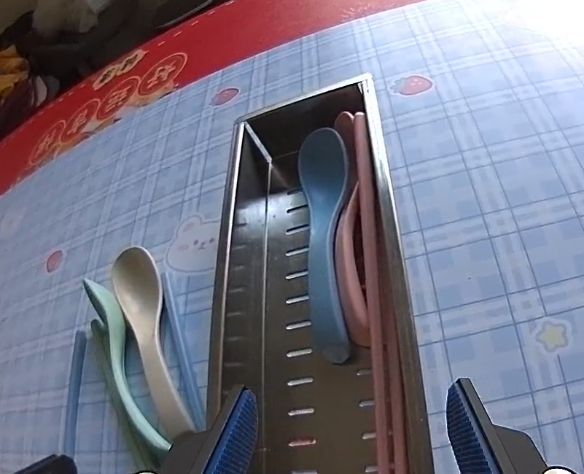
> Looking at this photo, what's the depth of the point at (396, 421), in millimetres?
181 millimetres
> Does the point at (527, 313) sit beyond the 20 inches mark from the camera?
nope
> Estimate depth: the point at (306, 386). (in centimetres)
21.6 centimetres
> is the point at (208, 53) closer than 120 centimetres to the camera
yep
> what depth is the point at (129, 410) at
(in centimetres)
23.1 centimetres
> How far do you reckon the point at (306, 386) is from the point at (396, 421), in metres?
0.052 metres
